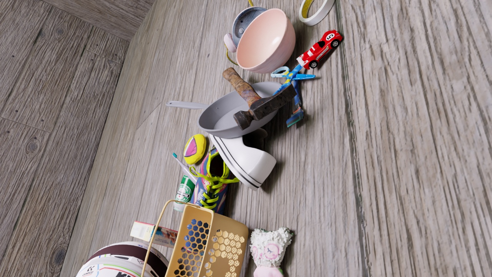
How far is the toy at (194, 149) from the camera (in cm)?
102.6
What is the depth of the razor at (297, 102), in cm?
70.9
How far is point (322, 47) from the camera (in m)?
0.672
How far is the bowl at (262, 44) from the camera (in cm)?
80.1
